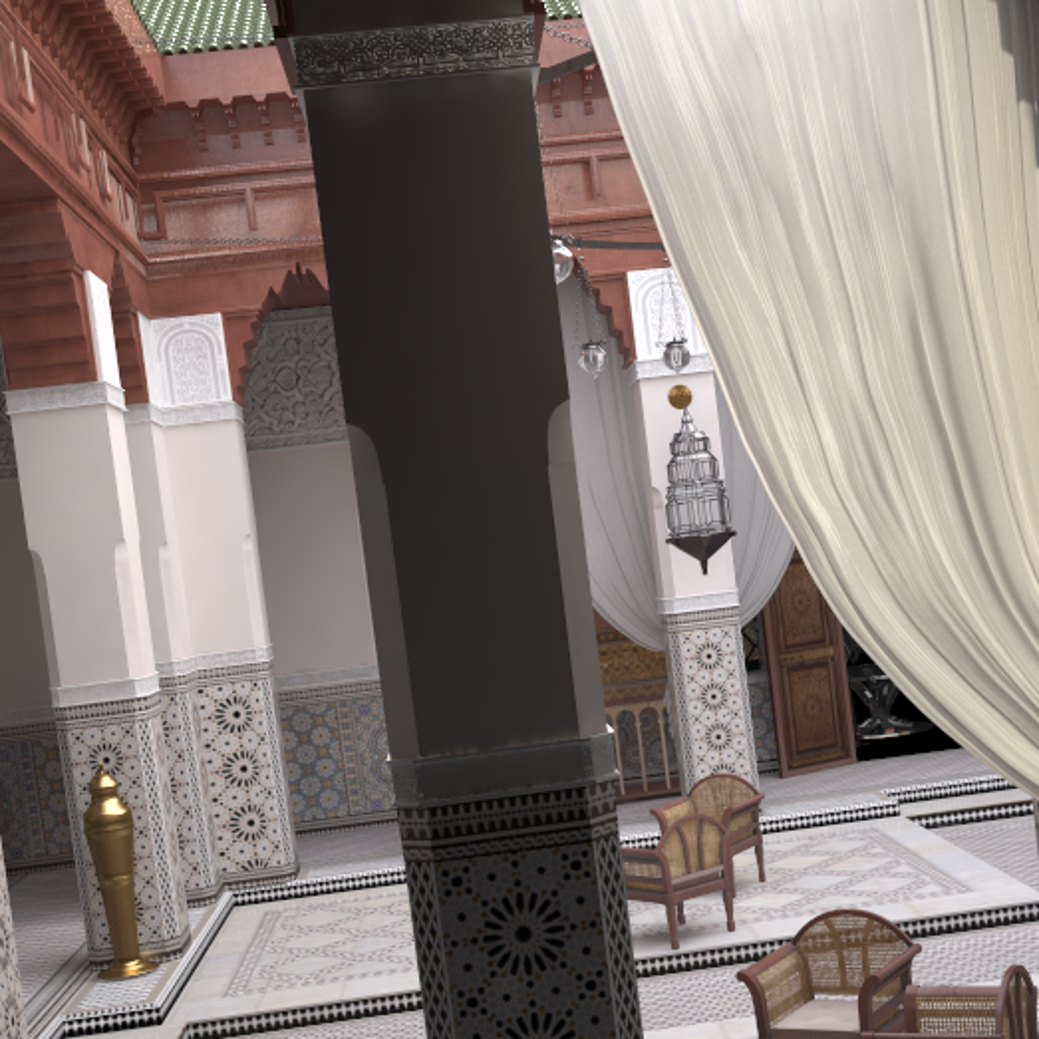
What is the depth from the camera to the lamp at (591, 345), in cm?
470.1
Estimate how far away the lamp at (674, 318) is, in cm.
490.9
